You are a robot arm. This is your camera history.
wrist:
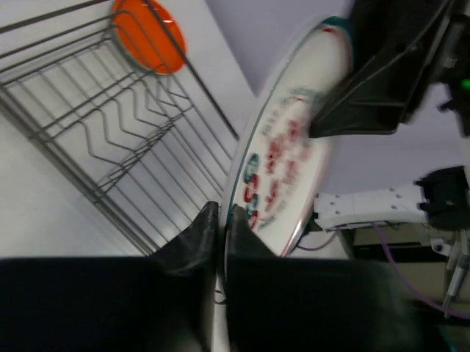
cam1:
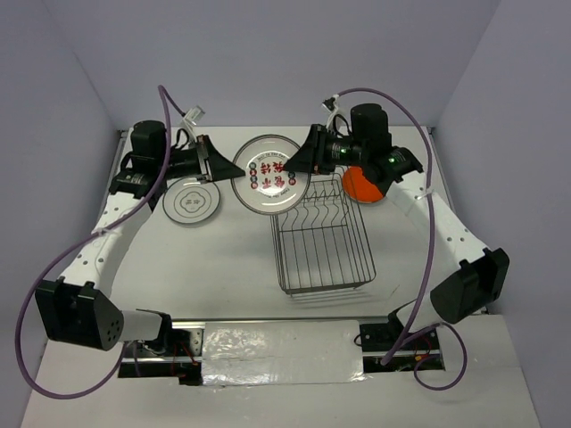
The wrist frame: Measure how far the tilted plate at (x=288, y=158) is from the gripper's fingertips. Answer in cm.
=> 7.5 centimeters.
